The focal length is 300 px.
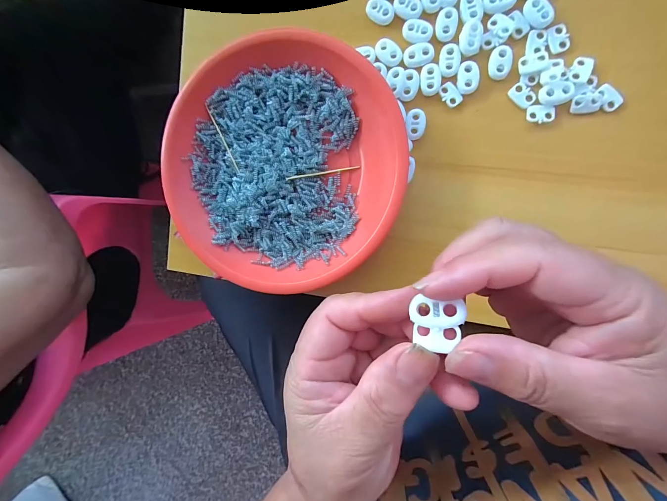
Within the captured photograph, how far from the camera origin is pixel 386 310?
0.130 m

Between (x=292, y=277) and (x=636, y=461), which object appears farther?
(x=292, y=277)

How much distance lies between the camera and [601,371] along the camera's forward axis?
108 mm

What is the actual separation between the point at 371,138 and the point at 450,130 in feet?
0.199

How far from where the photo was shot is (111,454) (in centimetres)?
102.6

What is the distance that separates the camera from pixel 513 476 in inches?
6.41

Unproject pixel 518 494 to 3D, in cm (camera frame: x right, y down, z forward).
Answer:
(9.5, 12.5, 15.6)

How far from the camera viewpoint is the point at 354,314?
5.28 inches

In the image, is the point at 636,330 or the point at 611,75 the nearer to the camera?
the point at 636,330

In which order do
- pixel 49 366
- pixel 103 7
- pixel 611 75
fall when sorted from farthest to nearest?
pixel 103 7 → pixel 49 366 → pixel 611 75

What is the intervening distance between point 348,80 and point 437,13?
8.2 centimetres

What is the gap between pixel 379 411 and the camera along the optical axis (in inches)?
4.82

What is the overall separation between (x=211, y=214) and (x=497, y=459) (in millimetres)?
262

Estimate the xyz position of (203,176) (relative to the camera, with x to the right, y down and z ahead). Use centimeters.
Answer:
(-11.2, -6.3, 26.1)

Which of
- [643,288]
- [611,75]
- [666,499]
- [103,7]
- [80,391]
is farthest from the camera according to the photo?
[80,391]

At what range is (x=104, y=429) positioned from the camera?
3.332 feet

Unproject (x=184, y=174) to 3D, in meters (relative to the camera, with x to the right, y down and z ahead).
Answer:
(-0.125, -0.064, 0.254)

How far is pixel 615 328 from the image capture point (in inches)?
4.18

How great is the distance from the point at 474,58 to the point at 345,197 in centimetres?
13.9

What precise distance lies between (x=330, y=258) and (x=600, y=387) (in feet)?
0.560

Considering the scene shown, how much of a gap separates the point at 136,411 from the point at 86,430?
234 millimetres

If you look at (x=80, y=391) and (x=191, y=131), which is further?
(x=80, y=391)

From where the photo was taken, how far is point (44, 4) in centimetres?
50.3
